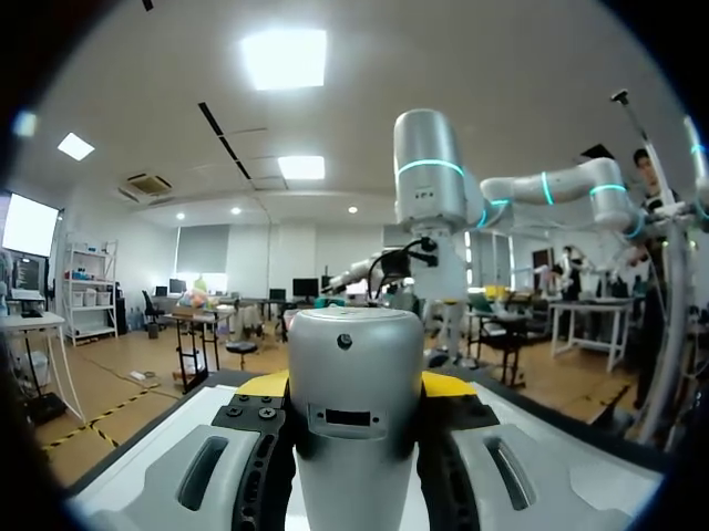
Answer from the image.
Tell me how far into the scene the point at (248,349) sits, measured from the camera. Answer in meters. 1.984 m
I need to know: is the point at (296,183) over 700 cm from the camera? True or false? False
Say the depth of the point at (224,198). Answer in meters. 3.406 m
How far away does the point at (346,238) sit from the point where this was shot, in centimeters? 465.2 cm
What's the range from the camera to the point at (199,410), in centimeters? 28.0 cm
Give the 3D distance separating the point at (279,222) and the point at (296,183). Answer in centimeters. 127.0 cm
